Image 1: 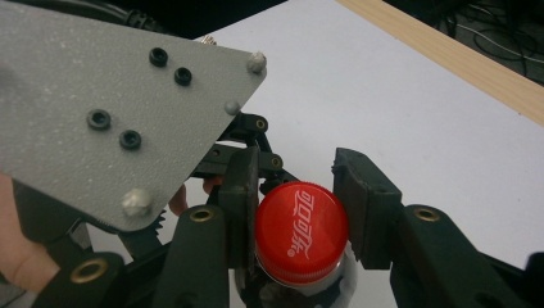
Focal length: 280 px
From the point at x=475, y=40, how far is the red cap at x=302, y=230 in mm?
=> About 1798 millimetres, straight-line.
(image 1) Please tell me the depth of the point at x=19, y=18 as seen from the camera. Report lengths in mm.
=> I'd estimate 46 millimetres.
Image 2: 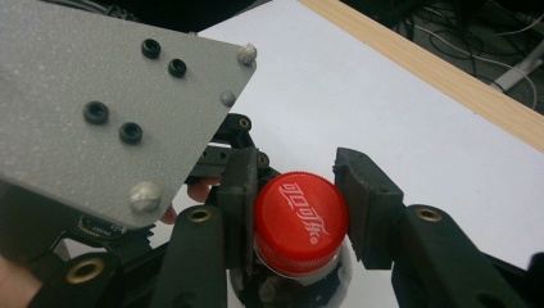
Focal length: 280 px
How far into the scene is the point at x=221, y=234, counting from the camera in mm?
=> About 76 millimetres from the camera.
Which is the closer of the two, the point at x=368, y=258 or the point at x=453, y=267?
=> The point at x=453, y=267 sits closer.
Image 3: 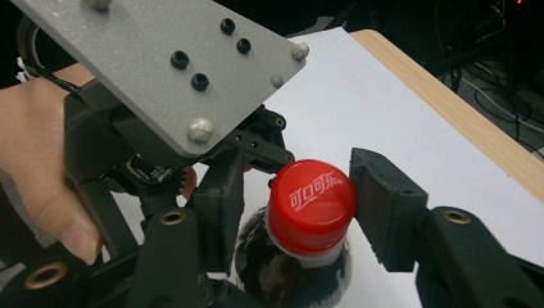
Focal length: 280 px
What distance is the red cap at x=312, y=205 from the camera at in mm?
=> 90 millimetres from the camera.
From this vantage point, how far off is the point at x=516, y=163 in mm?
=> Estimated at 415 millimetres.
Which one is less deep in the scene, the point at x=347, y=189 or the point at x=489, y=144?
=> The point at x=347, y=189 is in front.
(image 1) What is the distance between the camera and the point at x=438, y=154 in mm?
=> Roughly 318 millimetres.
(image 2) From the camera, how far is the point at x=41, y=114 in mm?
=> Looks like 43 millimetres.
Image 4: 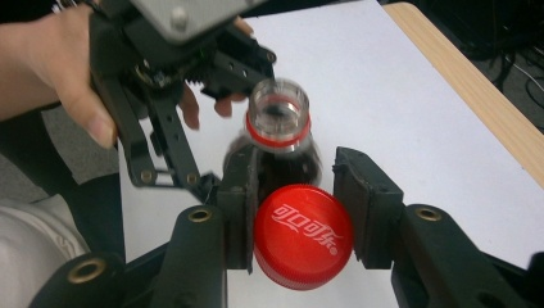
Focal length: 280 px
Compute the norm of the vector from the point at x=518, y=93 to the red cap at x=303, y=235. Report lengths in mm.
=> 1774 millimetres or so.
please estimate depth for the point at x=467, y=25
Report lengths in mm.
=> It's about 1365 millimetres away.
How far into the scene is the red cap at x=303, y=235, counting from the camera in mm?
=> That's 69 millimetres.
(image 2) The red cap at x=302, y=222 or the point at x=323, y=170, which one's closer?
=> The red cap at x=302, y=222, I think.
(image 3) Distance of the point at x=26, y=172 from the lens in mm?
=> It's 92 millimetres away.
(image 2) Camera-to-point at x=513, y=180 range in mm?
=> 325 millimetres.
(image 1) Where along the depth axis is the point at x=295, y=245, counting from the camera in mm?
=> Roughly 90 millimetres.
